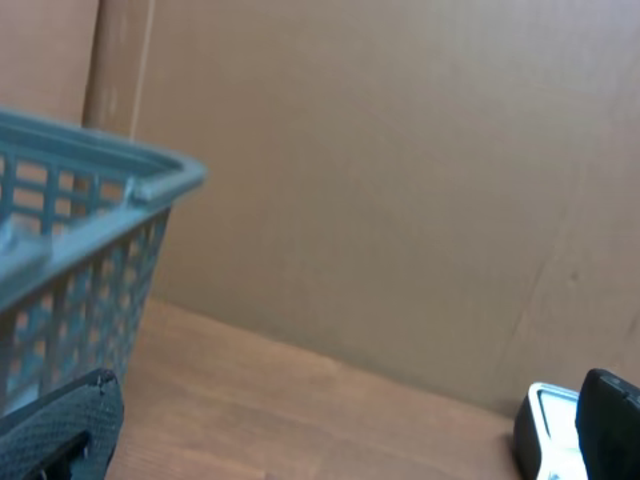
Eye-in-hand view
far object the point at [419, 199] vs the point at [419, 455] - the point at [419, 199]
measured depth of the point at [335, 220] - 64.1 cm
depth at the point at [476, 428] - 58.5 cm
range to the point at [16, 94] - 63.6 cm
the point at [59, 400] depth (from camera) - 8.0 cm
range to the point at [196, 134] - 66.3 cm
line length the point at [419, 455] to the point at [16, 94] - 73.2 cm
